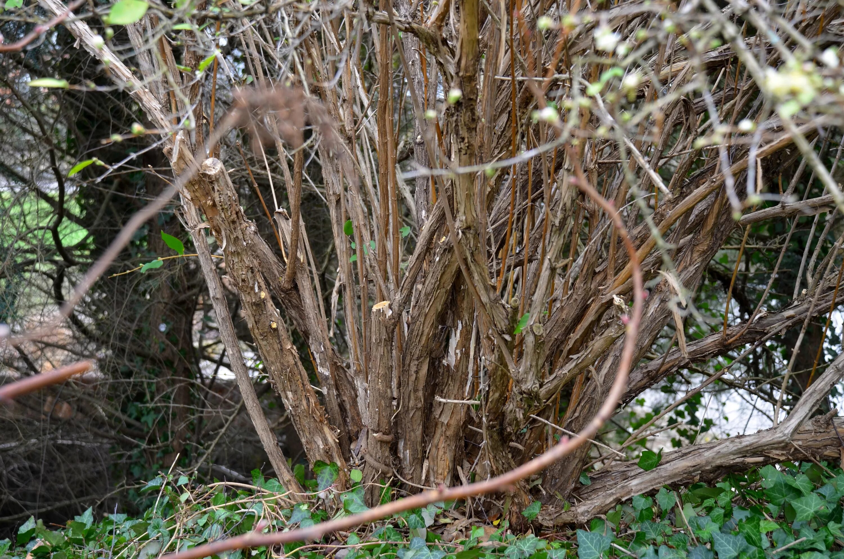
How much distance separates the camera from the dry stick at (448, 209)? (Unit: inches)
51.0in.
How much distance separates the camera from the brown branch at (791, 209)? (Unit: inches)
61.0in.
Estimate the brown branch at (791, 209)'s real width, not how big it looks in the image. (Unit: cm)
2.5cm.
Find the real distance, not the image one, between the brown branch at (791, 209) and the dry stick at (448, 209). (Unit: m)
0.708m.
